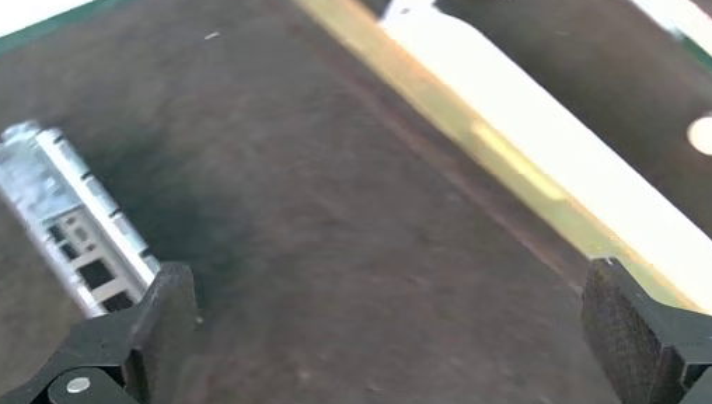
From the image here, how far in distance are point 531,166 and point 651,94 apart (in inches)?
44.66

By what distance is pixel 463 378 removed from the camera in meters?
0.35

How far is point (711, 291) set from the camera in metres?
0.51

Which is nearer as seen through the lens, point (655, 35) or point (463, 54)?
point (463, 54)

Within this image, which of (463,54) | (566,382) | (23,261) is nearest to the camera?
(23,261)

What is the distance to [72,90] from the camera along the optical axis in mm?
334

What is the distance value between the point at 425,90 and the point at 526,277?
147 millimetres

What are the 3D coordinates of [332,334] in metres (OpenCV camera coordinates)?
(-0.012, 0.072, 0.324)

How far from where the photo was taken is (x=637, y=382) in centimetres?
12.7

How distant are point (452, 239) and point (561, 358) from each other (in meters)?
0.10

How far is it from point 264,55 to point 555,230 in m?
0.24

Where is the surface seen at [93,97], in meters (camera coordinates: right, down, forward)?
(-0.144, -0.057, 0.337)

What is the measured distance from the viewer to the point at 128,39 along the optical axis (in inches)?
14.47

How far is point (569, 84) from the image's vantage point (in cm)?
131.8

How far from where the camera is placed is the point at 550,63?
4.361 ft

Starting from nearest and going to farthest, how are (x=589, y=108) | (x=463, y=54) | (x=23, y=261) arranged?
(x=23, y=261) < (x=463, y=54) < (x=589, y=108)

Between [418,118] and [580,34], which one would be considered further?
[580,34]

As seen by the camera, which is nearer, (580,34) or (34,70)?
(34,70)

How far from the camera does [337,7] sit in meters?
0.44

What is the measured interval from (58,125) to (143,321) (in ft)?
0.77

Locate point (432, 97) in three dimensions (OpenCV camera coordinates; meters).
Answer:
(0.054, -0.072, 0.435)

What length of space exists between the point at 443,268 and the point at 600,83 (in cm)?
113.5

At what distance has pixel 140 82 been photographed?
355 millimetres
